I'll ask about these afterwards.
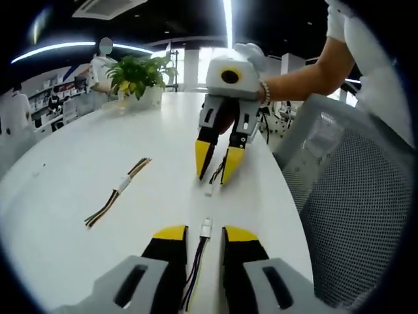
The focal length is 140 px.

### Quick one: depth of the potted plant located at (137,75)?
495 mm

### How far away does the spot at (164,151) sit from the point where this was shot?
264 mm

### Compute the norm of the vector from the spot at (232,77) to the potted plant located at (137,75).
579 mm

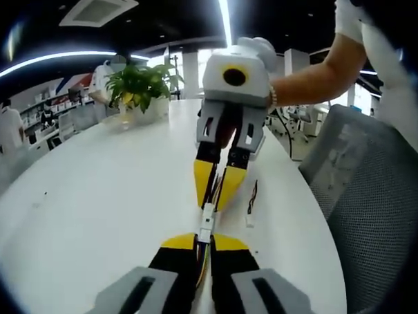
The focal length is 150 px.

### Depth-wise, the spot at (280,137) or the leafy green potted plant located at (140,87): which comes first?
the leafy green potted plant located at (140,87)

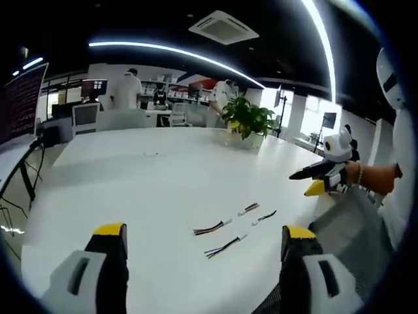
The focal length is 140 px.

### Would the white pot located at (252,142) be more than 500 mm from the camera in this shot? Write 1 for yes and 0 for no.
1

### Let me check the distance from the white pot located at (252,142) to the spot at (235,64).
4403 mm

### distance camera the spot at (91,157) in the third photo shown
431 mm

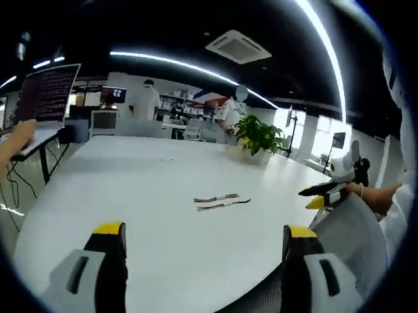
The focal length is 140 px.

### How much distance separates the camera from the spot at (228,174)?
620 mm

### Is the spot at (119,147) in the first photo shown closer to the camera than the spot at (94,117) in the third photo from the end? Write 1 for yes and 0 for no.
1

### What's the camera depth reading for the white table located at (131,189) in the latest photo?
334 mm

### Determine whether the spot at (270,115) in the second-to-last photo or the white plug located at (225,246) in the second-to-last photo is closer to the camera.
the white plug located at (225,246) in the second-to-last photo

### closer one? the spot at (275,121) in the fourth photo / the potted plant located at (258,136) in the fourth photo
the potted plant located at (258,136) in the fourth photo

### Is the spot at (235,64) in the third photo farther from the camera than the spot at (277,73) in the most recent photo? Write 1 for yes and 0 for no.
1

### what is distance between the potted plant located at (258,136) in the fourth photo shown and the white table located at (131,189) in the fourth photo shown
771 mm

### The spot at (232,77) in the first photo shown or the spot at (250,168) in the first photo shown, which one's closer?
the spot at (232,77) in the first photo shown

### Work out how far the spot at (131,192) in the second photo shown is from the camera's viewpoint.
222 mm

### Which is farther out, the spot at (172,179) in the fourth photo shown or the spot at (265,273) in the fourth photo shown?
the spot at (172,179) in the fourth photo shown

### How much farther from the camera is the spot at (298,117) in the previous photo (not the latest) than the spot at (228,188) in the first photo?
3643 mm

